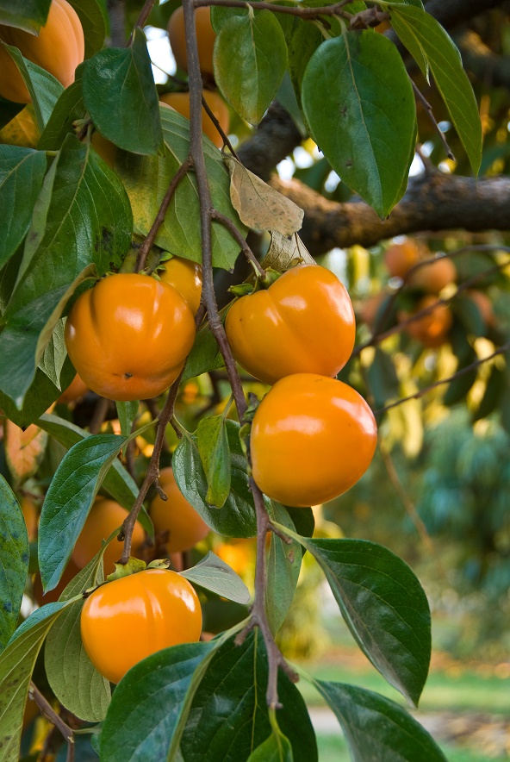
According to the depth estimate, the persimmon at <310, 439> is six hundred twenty-five millimetres from the camera.
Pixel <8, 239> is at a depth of six hundred ninety-six millimetres.
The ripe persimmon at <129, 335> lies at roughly six hundred seventy-six millimetres from the camera.
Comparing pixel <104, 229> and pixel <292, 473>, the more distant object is pixel <104, 229>.
